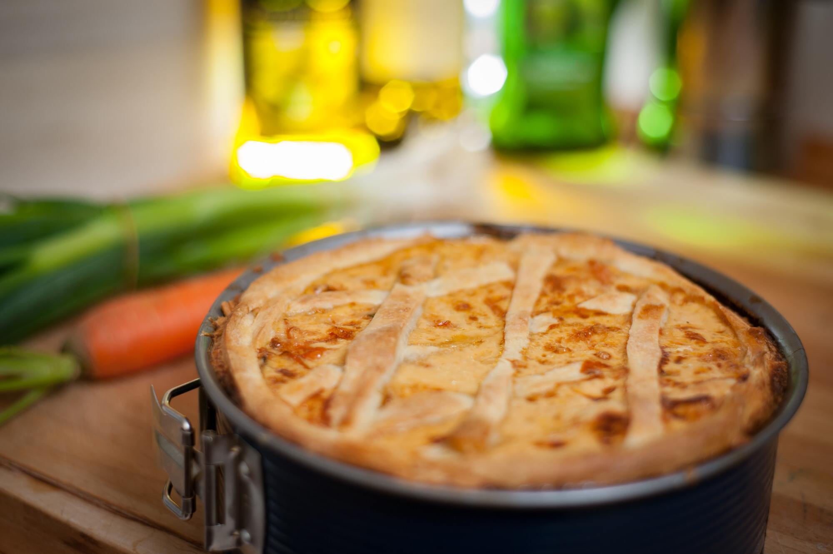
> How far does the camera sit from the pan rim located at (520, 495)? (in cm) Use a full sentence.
Seen from the camera, the pan rim located at (520, 495) lies at a depth of 31.2 centimeters.
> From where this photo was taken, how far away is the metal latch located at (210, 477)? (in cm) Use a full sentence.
The estimated depth of the metal latch located at (210, 477) from the camera is 35.0 centimeters.
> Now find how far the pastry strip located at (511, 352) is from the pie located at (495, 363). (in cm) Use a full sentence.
The vector from the pie located at (495, 363) to the pastry strip located at (511, 352) has a length of 0.8 centimeters.
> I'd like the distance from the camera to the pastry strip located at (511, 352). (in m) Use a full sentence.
The pastry strip located at (511, 352) is at a depth of 0.391 meters.
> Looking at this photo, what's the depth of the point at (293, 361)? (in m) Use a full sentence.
The point at (293, 361) lies at roughly 0.387 meters from the camera.
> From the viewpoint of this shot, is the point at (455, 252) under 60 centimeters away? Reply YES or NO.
YES
